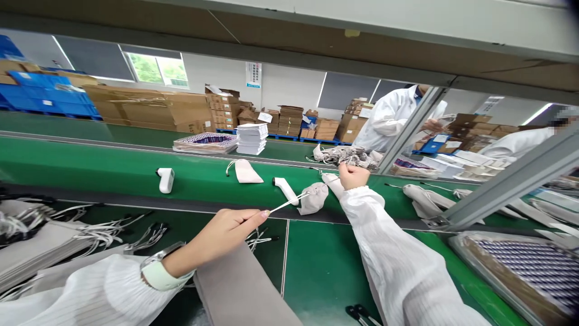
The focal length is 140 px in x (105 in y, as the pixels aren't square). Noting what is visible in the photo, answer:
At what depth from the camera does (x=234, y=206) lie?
330 mm

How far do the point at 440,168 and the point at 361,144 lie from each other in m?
0.446

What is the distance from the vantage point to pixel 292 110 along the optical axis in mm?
2604

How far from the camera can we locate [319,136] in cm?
273.3

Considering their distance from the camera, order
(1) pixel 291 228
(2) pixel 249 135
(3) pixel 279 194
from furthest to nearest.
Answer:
(2) pixel 249 135
(3) pixel 279 194
(1) pixel 291 228

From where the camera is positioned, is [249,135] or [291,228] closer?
[291,228]

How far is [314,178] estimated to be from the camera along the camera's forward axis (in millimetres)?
576

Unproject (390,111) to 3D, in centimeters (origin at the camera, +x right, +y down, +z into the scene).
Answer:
(52.1, -37.9, 75.4)

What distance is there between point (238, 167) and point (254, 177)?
3.47 inches

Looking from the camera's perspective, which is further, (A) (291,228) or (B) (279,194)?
(B) (279,194)

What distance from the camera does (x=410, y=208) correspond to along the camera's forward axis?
18.94 inches

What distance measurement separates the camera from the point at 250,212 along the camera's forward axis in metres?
0.195

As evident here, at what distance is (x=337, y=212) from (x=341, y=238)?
0.274ft

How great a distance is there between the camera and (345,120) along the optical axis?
8.842 ft

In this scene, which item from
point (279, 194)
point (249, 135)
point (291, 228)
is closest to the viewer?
point (291, 228)

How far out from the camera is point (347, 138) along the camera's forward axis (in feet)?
8.879

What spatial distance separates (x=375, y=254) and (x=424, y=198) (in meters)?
0.359

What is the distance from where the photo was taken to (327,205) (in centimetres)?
40.4

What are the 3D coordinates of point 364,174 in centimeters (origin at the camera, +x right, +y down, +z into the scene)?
(16.0, 2.9, 31.9)

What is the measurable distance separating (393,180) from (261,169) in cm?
59.9

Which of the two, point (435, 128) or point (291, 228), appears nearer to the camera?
point (291, 228)

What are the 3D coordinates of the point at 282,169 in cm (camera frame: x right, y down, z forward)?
(-5.0, 3.5, 66.1)

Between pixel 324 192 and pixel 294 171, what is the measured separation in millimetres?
388
